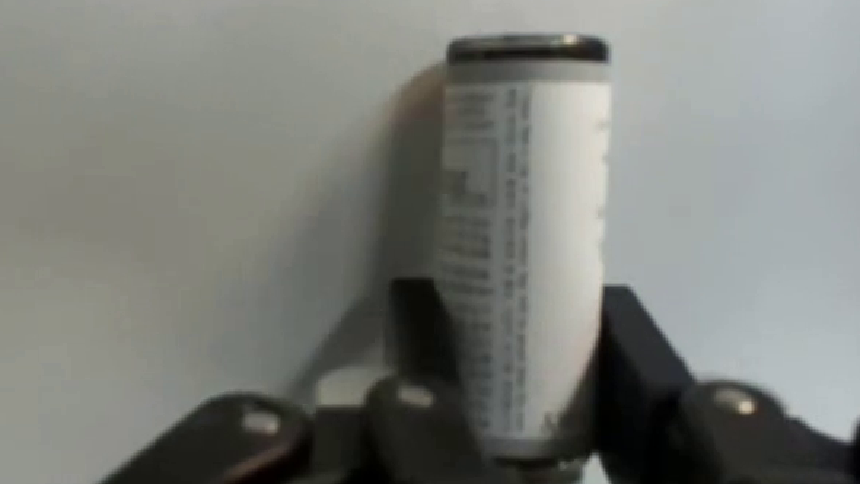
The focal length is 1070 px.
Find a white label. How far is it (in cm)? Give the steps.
Location: (528, 129)
Edge pixels: (438, 264), (602, 271)
Span in the image = sqrt((602 - 438)**2 + (271 - 264)**2) = 164 px
Physical span ~ 2.3 cm
Distance from the camera = focal length * physical span / span in the image = 1070 * 2.3 / 164 = 15.0 cm
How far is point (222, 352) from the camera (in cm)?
17.4
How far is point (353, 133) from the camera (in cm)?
16.5
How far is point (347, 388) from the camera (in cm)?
17.3
